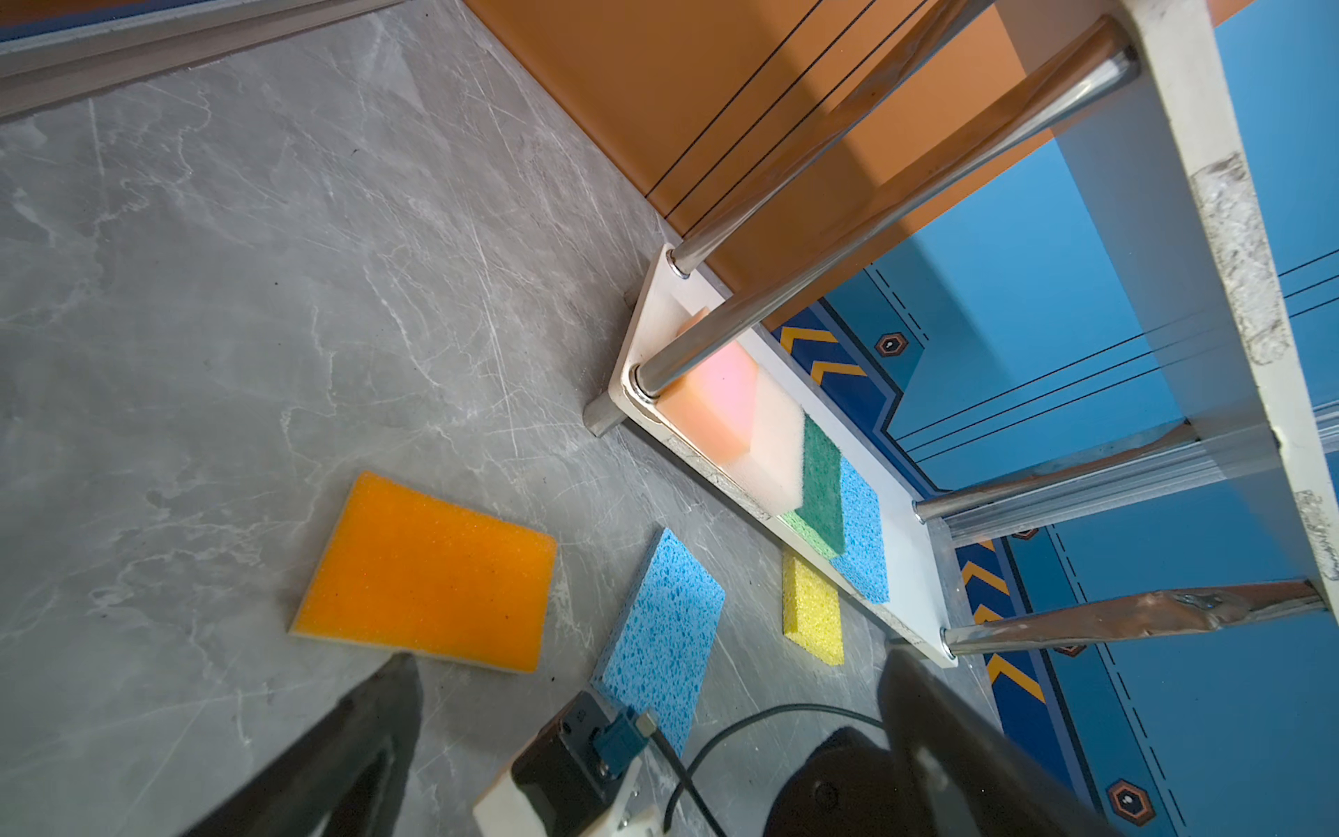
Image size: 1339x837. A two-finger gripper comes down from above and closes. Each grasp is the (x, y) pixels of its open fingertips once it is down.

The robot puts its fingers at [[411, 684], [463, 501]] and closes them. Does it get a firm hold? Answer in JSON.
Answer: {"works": true}

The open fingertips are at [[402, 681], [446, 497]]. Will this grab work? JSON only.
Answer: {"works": true}

